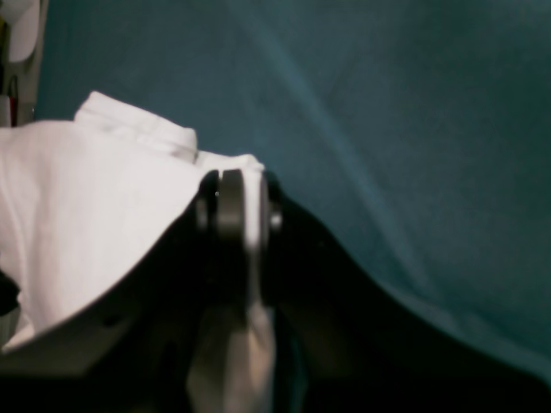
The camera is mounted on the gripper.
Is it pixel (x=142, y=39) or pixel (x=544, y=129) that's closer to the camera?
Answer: pixel (x=544, y=129)
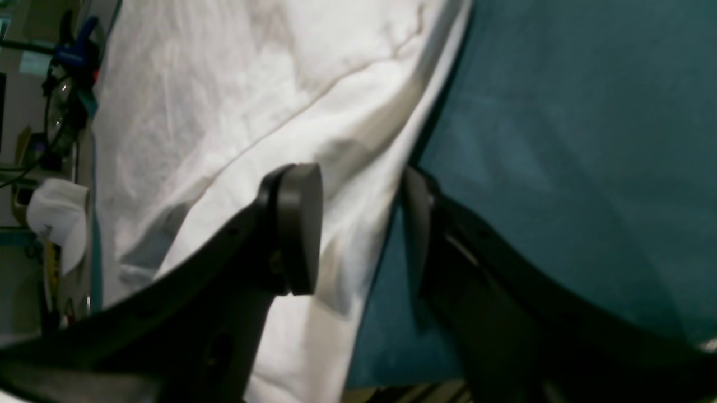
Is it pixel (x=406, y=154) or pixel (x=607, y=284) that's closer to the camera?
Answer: pixel (x=607, y=284)
